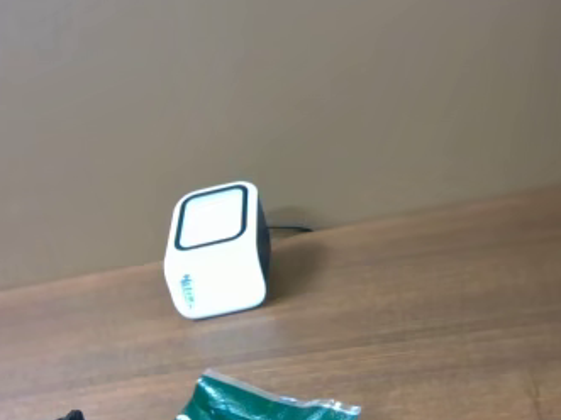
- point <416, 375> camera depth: 36.7 centimeters
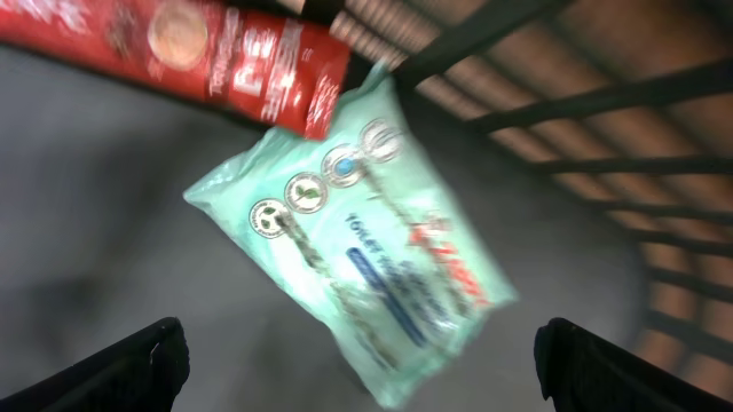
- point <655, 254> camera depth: 17.7 centimeters
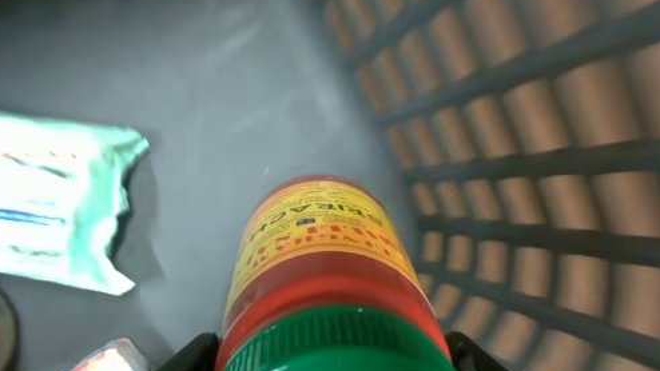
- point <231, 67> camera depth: 23.2 centimeters
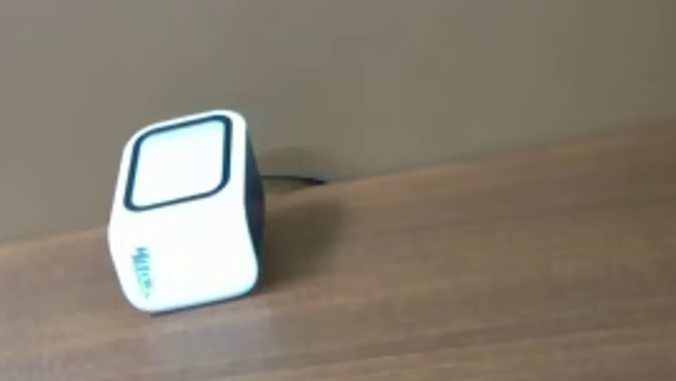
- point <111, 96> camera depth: 63.4 centimeters
